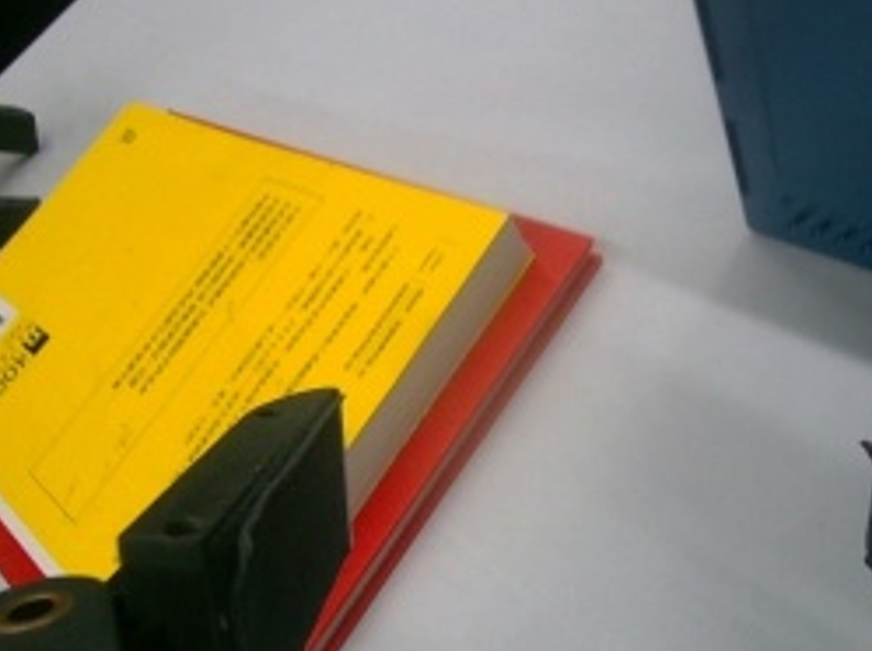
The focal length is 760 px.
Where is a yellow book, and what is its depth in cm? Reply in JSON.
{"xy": [225, 271], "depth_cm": 23.8}
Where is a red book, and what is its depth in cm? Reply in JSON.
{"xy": [506, 351], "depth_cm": 20.4}
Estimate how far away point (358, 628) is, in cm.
19.2
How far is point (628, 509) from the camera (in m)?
0.18
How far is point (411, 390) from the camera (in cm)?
19.4
